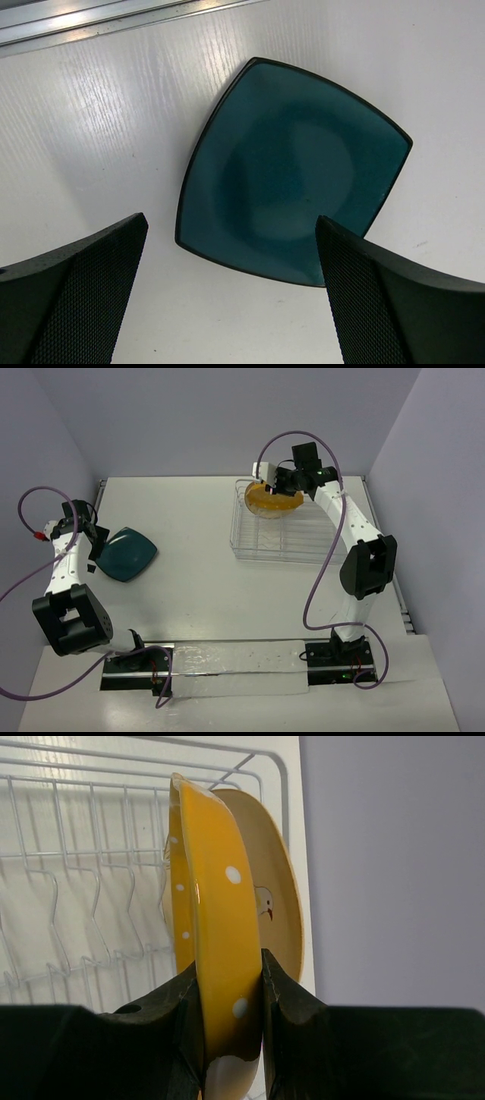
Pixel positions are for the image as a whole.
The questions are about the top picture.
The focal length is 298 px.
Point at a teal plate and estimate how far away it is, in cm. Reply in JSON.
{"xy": [292, 167], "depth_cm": 26.1}
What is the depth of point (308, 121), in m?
0.25
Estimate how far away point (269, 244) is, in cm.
28.0
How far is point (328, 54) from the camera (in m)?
0.25
